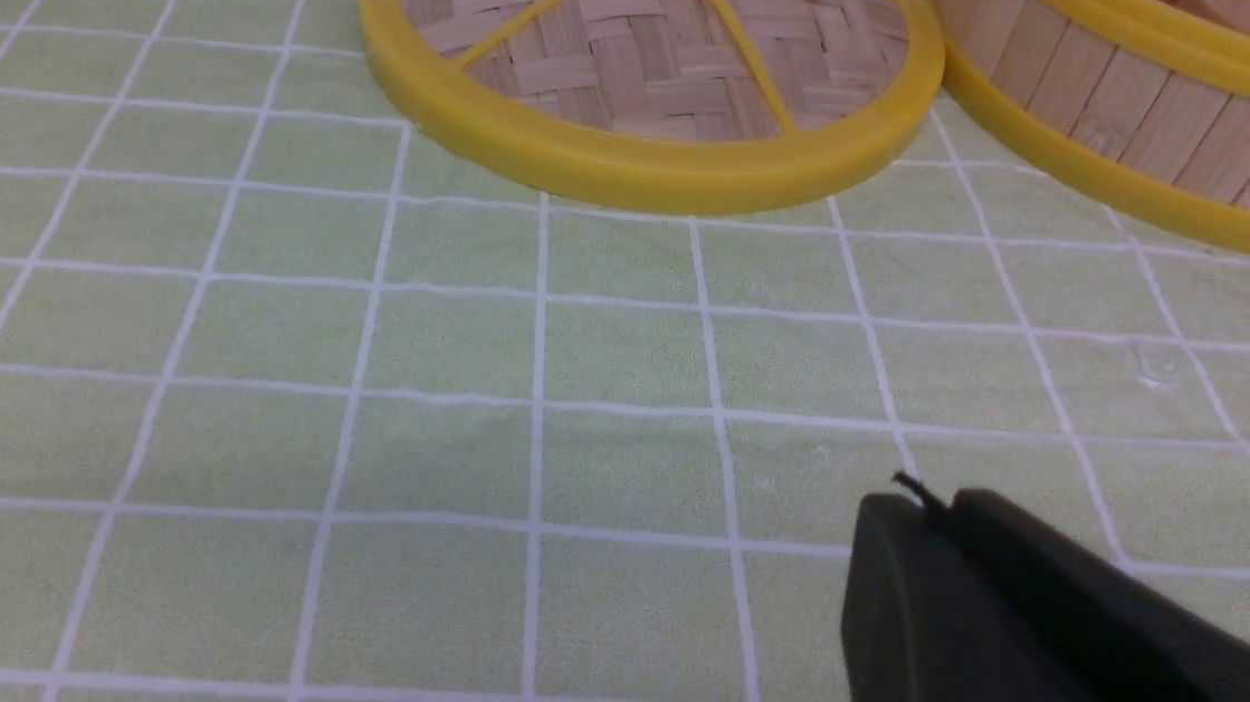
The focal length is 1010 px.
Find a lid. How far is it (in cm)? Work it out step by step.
Location: (652, 67)
Endpoints: (369, 56), (942, 56)
Size in the image = 942 - 369 = 573 px
True size: about 20.7 cm
Distance = focal length * true size / size in the image = 1010 * 20.7 / 573 = 36.5 cm
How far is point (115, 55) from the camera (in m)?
0.36
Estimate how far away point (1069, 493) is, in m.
0.26
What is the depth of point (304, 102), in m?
0.35
